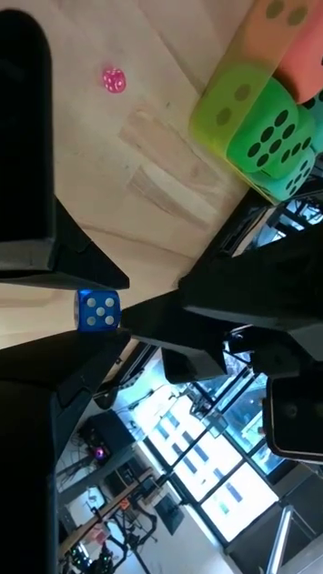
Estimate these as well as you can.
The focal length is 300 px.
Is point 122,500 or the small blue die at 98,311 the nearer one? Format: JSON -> {"result": "small blue die at 98,311"}
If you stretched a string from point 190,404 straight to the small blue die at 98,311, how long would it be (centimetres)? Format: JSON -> {"result_cm": 506}
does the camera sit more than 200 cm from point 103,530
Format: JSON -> {"result": true}
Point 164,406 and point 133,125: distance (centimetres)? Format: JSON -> {"result_cm": 476}
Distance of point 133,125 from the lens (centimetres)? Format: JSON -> {"result_cm": 29}
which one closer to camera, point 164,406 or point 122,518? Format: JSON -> {"result": "point 122,518"}
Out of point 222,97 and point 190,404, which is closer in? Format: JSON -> {"result": "point 222,97"}
